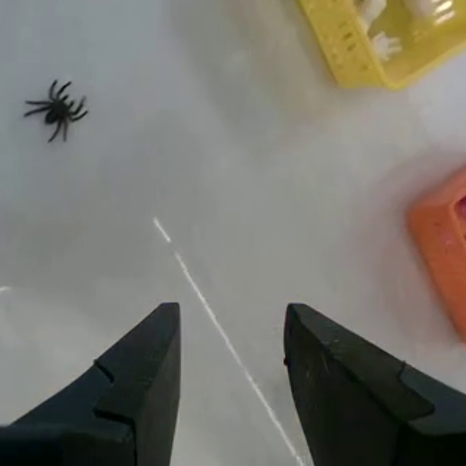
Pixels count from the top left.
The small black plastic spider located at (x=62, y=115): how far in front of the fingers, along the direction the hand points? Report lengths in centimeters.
18.5 centimeters
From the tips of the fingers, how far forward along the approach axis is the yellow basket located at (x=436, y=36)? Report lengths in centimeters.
25.1 centimeters
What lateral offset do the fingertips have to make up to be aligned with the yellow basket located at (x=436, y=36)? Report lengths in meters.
0.148 meters right
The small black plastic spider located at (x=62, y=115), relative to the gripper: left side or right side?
Left
